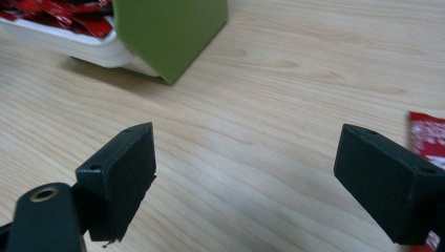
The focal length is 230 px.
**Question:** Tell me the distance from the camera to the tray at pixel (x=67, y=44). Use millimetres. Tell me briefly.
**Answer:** I'd estimate 152 millimetres.

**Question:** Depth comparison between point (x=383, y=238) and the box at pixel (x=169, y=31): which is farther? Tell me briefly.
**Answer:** It would be the box at pixel (x=169, y=31).

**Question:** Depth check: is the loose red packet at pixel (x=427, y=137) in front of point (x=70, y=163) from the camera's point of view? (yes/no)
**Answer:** yes

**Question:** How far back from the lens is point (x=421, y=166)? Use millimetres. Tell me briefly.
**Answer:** I'd say 63 millimetres.

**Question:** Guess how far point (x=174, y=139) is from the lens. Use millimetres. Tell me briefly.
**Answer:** Somewhere near 166 millimetres.

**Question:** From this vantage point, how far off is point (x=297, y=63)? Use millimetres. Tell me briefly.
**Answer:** Around 207 millimetres.

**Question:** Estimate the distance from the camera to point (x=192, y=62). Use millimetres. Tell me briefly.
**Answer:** Close to 220 millimetres.

